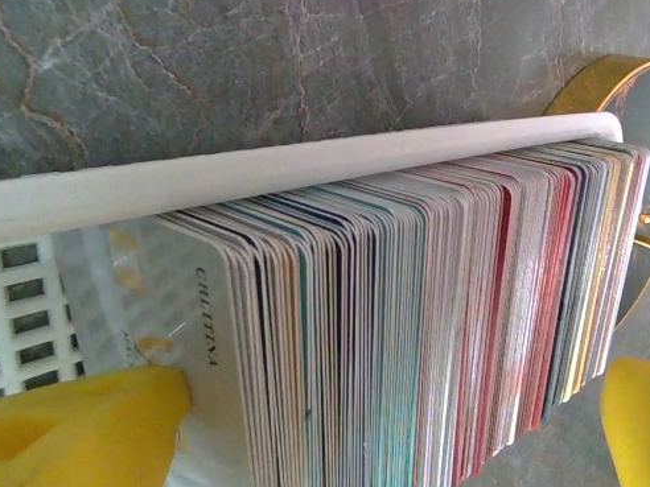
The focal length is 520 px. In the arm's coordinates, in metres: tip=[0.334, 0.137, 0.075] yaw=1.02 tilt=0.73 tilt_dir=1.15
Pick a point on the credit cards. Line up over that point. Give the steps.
Credit cards: at (424, 312)
Going straight down, the gripper lands at: (372, 367)
Offset right in the image ≈ 0.013 m
Offset up in the image ≈ 0.006 m
Image right, in the arm's axes = (cos(yaw), sin(yaw)) = (cos(1.02), sin(1.02)) = (0.523, 0.852)
Image up, in the arm's axes = (-sin(yaw), cos(yaw)) = (-0.852, 0.523)
Move = offset right * image right + offset up * image up = 0.013 * (0.523, 0.852) + 0.006 * (-0.852, 0.523) = (0.002, 0.014) m
New position = tip + move = (0.334, 0.137) + (0.002, 0.014) = (0.336, 0.151) m
Distance to move = sqrt(0.002^2 + 0.014^2) = 0.014 m
Lined up already (within 0.02 m)? 0.014 < 0.02, so yes
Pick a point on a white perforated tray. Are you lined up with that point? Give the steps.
White perforated tray: at (226, 177)
Going straight down, the gripper lands at: (372, 367)
Offset right in the image ≈ -0.018 m
Offset up in the image ≈ 0.038 m
Image right, in the arm's axes = (cos(yaw), sin(yaw)) = (cos(1.02), sin(1.02)) = (0.523, 0.852)
Image up, in the arm's axes = (-sin(yaw), cos(yaw)) = (-0.852, 0.523)
Move = offset right * image right + offset up * image up = -0.018 * (0.523, 0.852) + 0.038 * (-0.852, 0.523) = (-0.042, 0.005) m
New position = tip + move = (0.334, 0.137) + (-0.042, 0.005) = (0.292, 0.142) m
Distance to move = sqrt((-0.042)^2 + 0.005^2) = 0.042 m
Lined up (within 0.02 m)? 0.042 >= 0.02, so no
